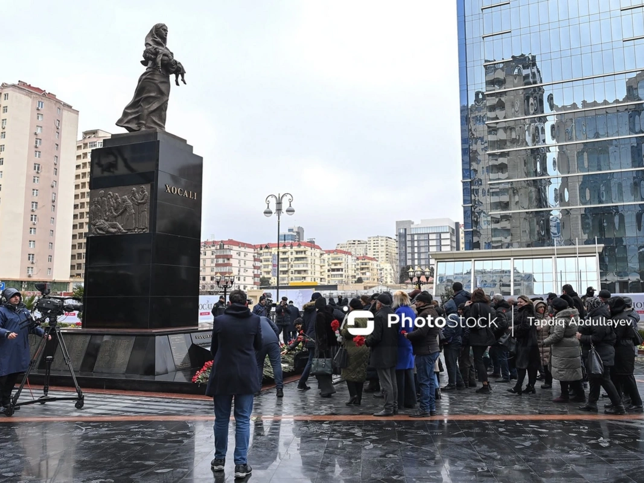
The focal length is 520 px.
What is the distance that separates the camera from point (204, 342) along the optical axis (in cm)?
1242

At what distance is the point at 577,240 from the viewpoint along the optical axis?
2003 inches

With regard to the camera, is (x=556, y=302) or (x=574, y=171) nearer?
(x=556, y=302)

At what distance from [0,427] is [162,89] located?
8.87 metres

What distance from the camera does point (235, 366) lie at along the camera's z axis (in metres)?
5.44

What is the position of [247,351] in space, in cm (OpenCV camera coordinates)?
(-80, 118, 555)

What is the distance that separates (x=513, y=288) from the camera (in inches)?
1887

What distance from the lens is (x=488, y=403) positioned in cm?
918

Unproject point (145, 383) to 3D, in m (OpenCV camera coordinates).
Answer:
(-3.48, 2.80, 10.16)

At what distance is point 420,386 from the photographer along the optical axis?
904cm

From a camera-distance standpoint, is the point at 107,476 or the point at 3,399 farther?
the point at 3,399

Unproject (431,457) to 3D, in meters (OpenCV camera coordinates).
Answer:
(1.24, 2.45, 5.87)

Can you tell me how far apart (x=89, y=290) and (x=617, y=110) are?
5945 centimetres

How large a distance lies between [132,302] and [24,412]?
3.65 m

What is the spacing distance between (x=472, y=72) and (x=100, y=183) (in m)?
65.0

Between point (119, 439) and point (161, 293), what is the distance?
219 inches

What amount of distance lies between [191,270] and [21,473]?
7.68 meters

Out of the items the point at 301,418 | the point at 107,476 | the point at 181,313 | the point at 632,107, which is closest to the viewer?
the point at 107,476

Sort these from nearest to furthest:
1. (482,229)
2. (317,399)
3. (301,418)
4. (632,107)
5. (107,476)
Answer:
(107,476), (301,418), (317,399), (632,107), (482,229)

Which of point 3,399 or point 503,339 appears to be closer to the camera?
point 3,399

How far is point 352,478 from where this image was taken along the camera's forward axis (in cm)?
518

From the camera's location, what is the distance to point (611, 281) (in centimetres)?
5514

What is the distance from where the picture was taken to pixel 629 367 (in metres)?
8.31
